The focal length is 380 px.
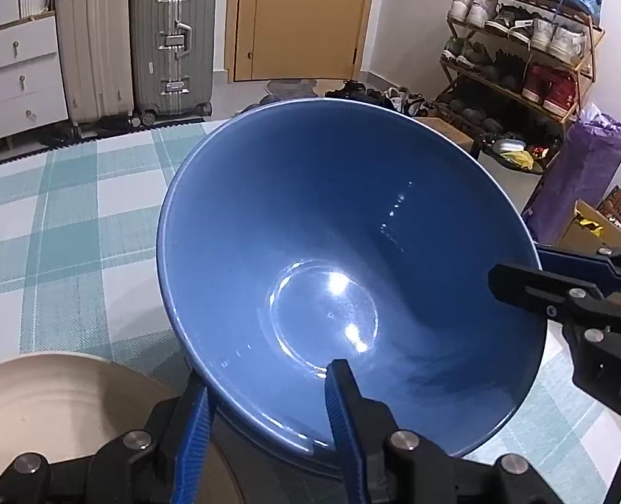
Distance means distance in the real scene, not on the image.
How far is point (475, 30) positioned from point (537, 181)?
974 mm

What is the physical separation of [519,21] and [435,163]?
1.92 meters

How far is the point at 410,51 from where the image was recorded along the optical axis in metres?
2.52

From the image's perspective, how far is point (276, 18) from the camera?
238.9 centimetres

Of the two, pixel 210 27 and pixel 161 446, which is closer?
pixel 161 446

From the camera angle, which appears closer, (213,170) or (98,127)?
(213,170)

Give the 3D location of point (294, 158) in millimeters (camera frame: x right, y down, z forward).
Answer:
(-8, -54, 214)

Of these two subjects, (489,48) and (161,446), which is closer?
(161,446)

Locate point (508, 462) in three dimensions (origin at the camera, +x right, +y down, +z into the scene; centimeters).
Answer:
(5.4, 5.3, 7.6)

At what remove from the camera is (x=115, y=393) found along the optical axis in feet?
0.72

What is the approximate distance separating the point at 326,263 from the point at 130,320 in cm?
19.9

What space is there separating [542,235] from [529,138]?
51.9 centimetres

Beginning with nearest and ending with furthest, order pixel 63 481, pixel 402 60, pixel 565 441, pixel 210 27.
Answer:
pixel 63 481 → pixel 565 441 → pixel 210 27 → pixel 402 60

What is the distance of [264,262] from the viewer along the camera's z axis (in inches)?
8.50

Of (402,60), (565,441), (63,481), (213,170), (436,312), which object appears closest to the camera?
(63,481)

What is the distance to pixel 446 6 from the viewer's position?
6.705 feet

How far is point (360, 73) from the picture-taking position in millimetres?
3049

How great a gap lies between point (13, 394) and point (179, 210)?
20.5 centimetres

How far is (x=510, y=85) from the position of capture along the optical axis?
5.437 ft

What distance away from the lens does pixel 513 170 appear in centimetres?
138.8

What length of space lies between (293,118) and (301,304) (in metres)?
0.11

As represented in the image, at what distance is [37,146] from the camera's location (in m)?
1.62

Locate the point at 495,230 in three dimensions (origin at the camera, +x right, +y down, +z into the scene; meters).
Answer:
(0.115, -0.014, 0.211)
